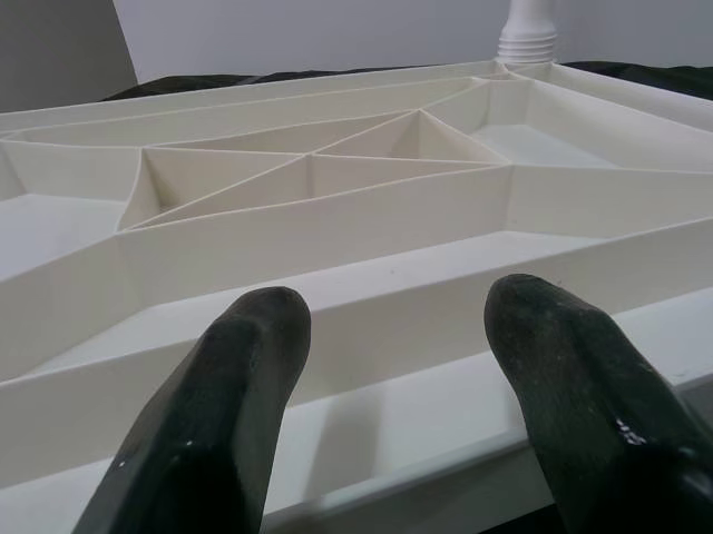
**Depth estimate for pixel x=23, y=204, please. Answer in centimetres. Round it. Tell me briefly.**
Relative to the camera, pixel x=23, y=204 sits at a depth of 25 centimetres.

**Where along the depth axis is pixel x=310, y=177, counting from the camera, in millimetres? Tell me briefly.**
The range from the camera to pixel x=310, y=177 is 211 millimetres.

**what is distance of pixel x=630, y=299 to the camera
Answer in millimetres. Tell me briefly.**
Pixel x=630, y=299 sits 153 millimetres from the camera.

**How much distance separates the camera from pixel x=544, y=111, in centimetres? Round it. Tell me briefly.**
Relative to the camera, pixel x=544, y=111 sits at a depth of 31 centimetres.

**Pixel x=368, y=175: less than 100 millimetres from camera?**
nope

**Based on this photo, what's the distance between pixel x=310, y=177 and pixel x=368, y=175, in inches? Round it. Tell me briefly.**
Pixel x=310, y=177 and pixel x=368, y=175 sit about 1 inch from each other.

